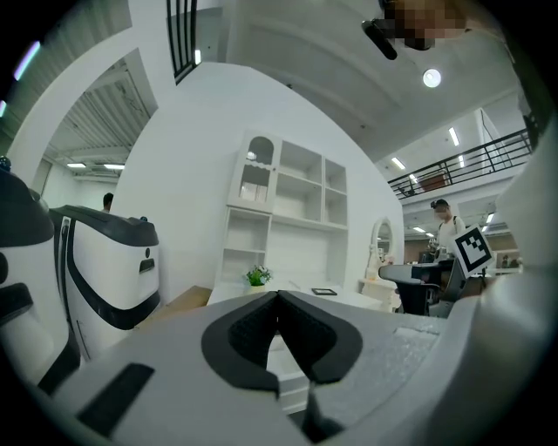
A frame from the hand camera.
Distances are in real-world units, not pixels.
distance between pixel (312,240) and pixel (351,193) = 0.84 meters.
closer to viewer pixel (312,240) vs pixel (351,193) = Pixel (312,240).
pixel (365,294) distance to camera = 1.26 meters.
